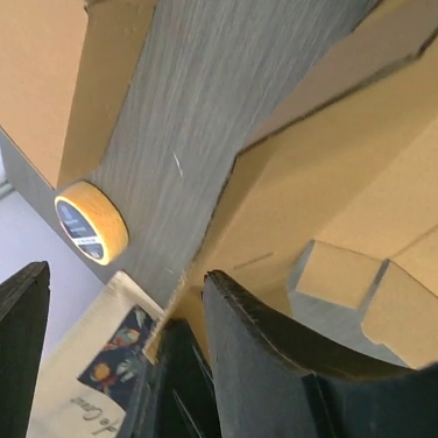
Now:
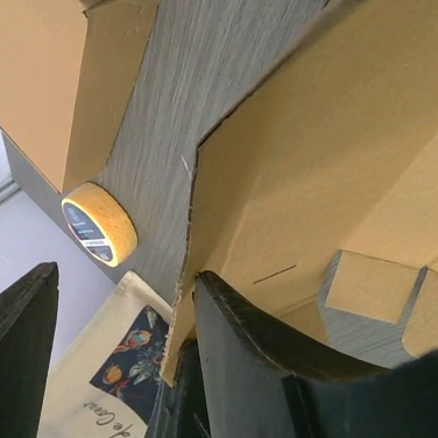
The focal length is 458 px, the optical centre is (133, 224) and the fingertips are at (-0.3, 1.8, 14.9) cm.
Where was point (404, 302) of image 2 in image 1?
[366, 290]
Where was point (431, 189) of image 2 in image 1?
[403, 190]
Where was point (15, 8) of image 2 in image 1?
[18, 4]
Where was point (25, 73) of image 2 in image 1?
[24, 69]
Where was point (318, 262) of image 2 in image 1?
[292, 250]
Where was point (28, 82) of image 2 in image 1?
[27, 77]
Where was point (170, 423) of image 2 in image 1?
[150, 398]
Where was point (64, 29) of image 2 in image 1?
[65, 25]
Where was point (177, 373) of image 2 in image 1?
[159, 351]
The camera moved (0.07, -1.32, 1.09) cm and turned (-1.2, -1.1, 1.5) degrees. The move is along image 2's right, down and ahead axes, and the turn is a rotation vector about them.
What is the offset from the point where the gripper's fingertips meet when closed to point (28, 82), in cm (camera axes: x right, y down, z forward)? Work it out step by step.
Same point in image 1: (27, 77)
Lens distortion: small
Without the rotation = (27, 77) rotated by (1.2, 1.1, -1.5) degrees = (32, 70)
Shift in y = 70 − 82 = -12 px
Pixels from centre = 70 − 224 = -154 px
Depth = (focal length × move down − pixels from centre × move ahead) ÷ shift = (458 × (-1.32) − (-154) × 1.09) ÷ (-12) = (-604.56 − (-167.86)) ÷ (-12) = -436.7 ÷ (-12) = 36.4 cm
Right of the camera = (x − centre x) × depth ÷ focal length = (28 − 133) × 36.4 ÷ 458 = -8.3 cm
Down from the camera = (y − centre y) × depth ÷ focal length = (82 − 224) × 36.4 ÷ 458 = -11.3 cm
From the fingertips = (right, down, depth) − fingertips = (-8.3, -11.3, 36.4) − (-0.3, 1.8, 14.9) = (-8.0, -13.1, 21.5) cm
Would closing now pinch that exact spot? no
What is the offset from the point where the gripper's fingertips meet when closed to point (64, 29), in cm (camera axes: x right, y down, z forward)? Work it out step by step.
Same point in image 1: (65, 25)
Lens distortion: small
Without the rotation = (65, 25) rotated by (1.2, 1.1, -1.5) degrees = (68, 16)
Shift in y = 16 − 29 = -13 px
Pixels from centre = 16 − 224 = -208 px
Depth = (focal length × move down − pixels from centre × move ahead) ÷ shift = (458 × (-1.32) − (-208) × 1.09) ÷ (-13) = (-604.56 − (-226.72)) ÷ (-13) = -377.84 ÷ (-13) = 29.1 cm
Right of the camera = (x − centre x) × depth ÷ focal length = (64 − 133) × 29.1 ÷ 458 = -4.4 cm
Down from the camera = (y − centre y) × depth ÷ focal length = (29 − 224) × 29.1 ÷ 458 = -12.4 cm
From the fingertips = (right, down, depth) − fingertips = (-4.4, -12.4, 29.1) − (-0.3, 1.8, 14.9) = (-4.1, -14.2, 14.2) cm
Would closing now pinch that exact spot? no
